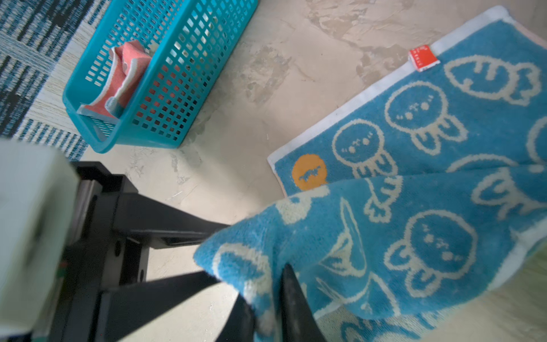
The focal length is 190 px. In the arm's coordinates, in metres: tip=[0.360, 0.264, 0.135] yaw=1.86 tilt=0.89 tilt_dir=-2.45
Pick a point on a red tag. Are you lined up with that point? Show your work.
Red tag: pixel (422, 57)
Going straight down, the gripper lands at: (268, 278)
Error right in the picture ≈ 0.122 m
Error up in the picture ≈ 0.178 m
Picture right, in the arm's axes = (cos(yaw), sin(yaw)) = (cos(1.86), sin(1.86)) = (-0.285, 0.958)
Picture up, in the arm's axes = (-sin(yaw), cos(yaw)) = (-0.958, -0.285)
Move = error right · picture right + error up · picture up = 0.122 · (-0.285, 0.958) + 0.178 · (-0.958, -0.285) = (-0.205, 0.066) m
New position = tip + move = (0.360, 0.264) + (-0.205, 0.066) = (0.155, 0.330) m
Length of the move = √((-0.205)² + 0.066²) = 0.215 m
Lined up (within 0.02 m)? 0.215 ≥ 0.02, so no
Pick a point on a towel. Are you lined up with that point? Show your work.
Towel: pixel (414, 221)
Going straight down, the gripper lands at: (268, 278)
Error right in the picture ≈ 0.085 m
Error up in the picture ≈ 0.029 m
Picture right, in the arm's axes = (cos(yaw), sin(yaw)) = (cos(1.86), sin(1.86)) = (-0.285, 0.958)
Picture up, in the arm's axes = (-sin(yaw), cos(yaw)) = (-0.958, -0.285)
Move = error right · picture right + error up · picture up = 0.085 · (-0.285, 0.958) + 0.029 · (-0.958, -0.285) = (-0.052, 0.073) m
New position = tip + move = (0.360, 0.264) + (-0.052, 0.073) = (0.308, 0.337) m
Length of the move = √((-0.052)² + 0.073²) = 0.090 m
Lined up (within 0.02 m)? 0.090 ≥ 0.02, so no
